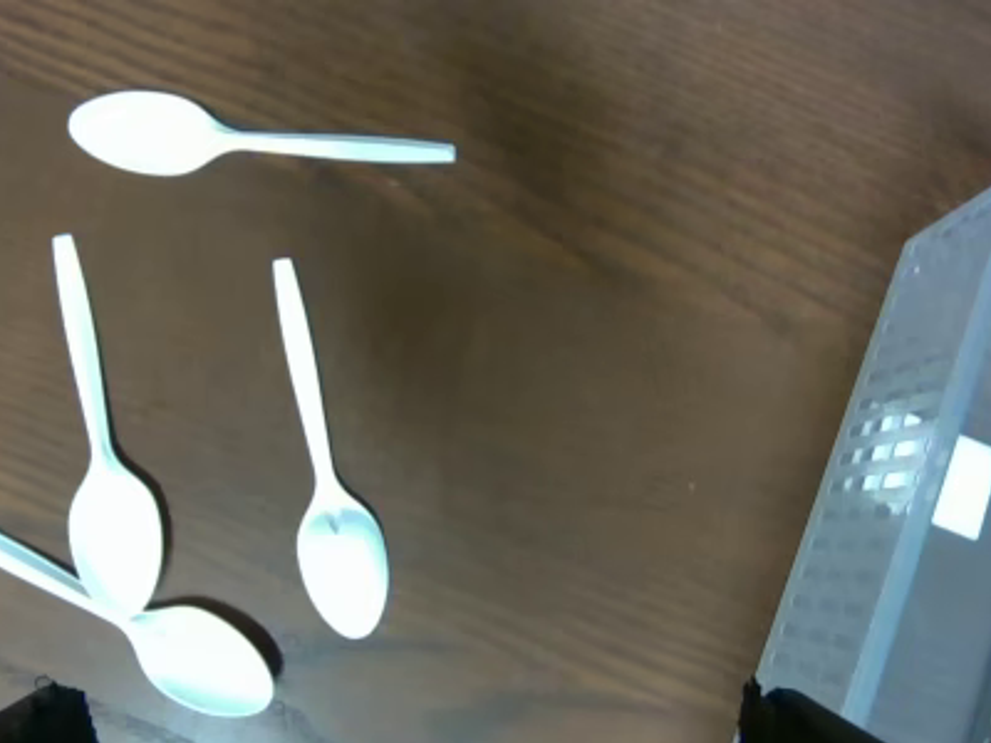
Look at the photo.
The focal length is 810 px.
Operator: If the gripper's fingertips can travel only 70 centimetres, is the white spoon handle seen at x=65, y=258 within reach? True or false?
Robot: true
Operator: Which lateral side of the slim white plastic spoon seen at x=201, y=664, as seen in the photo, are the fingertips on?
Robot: right
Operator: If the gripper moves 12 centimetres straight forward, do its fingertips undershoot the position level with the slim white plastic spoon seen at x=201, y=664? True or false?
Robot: true
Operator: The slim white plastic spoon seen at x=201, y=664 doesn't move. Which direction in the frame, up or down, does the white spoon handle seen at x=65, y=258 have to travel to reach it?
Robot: down
